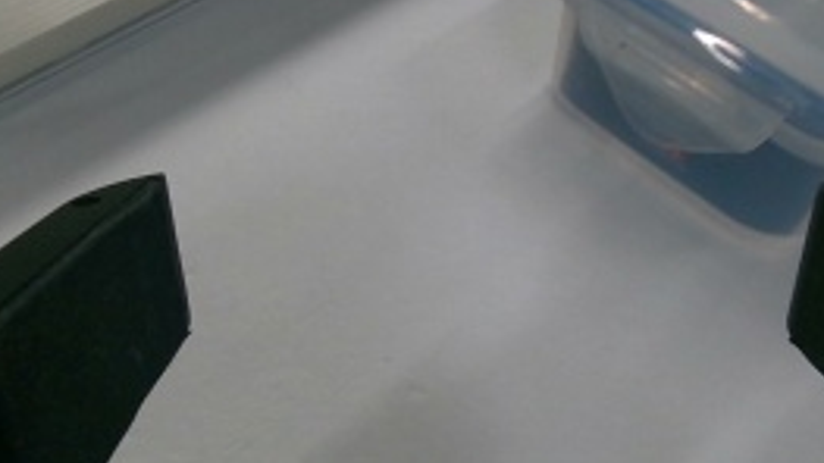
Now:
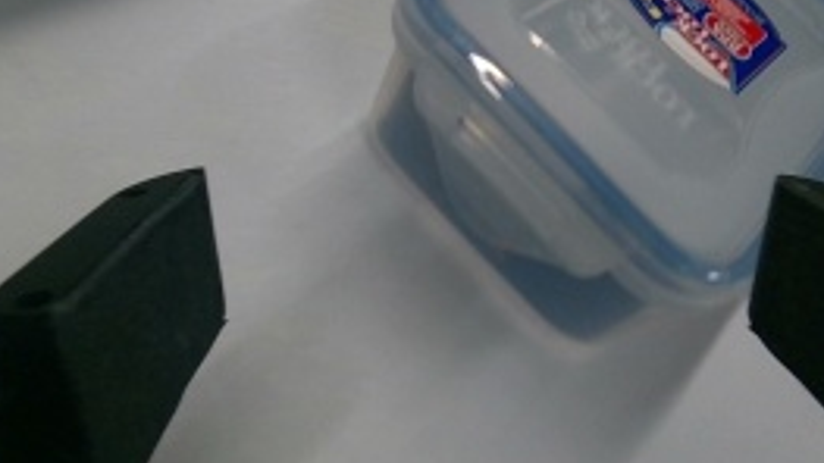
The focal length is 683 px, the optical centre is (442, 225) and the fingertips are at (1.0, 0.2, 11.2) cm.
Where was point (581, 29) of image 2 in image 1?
out of view
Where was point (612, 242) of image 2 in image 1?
[769, 109]
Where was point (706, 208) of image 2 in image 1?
out of view
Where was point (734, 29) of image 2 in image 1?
out of view
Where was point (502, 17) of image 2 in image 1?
out of view
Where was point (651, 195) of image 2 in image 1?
[805, 68]
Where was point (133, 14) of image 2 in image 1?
[355, 41]
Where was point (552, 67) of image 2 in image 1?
out of view
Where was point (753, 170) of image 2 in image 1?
out of view
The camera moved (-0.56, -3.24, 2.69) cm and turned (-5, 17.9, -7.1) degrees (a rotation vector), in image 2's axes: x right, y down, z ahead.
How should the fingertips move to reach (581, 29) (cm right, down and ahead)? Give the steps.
In image 1: out of view, so can't triangulate
Depth by eye ≈ 13.7 cm
Right of the camera = (x − centre x) × depth / focal length = (581 − 442) × 13.7 / 683 = 2.8 cm
Down from the camera = (y − centre y) × depth / focal length = (29 − 225) × 13.7 / 683 = -3.9 cm
From the fingertips = (right, down, depth) − fingertips = (2.8, -3.9, 13.7) − (1.0, 0.2, 11.2) = (1.8, -4.1, 2.5) cm
Between the fingers? no
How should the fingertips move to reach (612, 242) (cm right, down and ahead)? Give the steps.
In image 1: (769, 109)
Lens distortion: small
Without the rotation = (769, 109) rotated by (5, -17.9, 7.1) degrees = (552, 86)
Parallax in y = 86 − 242 = -156 px
Pixels from centre = 86 − 225 = -139 px
Depth = (focal length × move down − pixels from centre × move ahead) / parallax = (683 × (-3.24) − (-139) × 2.69) / (-156) = (-2212.92 − (-373.91)) / (-156) = -1839.01 / (-156) = 11.8 cm
Right of the camera = (x − centre x) × depth / focal length = (612 − 442) × 11.8 / 683 = 2.9 cm
Down from the camera = (y − centre y) × depth / focal length = (242 − 225) × 11.8 / 683 = 0.3 cm
From the fingertips = (right, down, depth) − fingertips = (2.9, 0.3, 11.8) − (1.0, 0.2, 11.2) = (1.9, 0.1, 0.6) cm
Between the fingers? maybe
